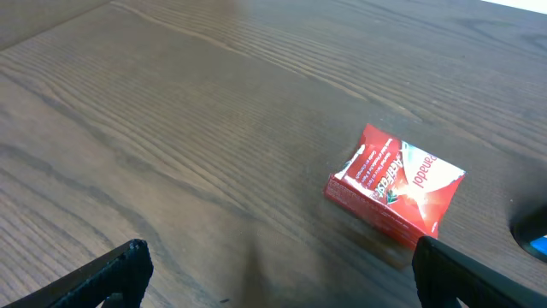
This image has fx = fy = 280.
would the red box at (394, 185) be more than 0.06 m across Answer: yes
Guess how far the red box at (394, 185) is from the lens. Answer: Approximately 0.203 m.
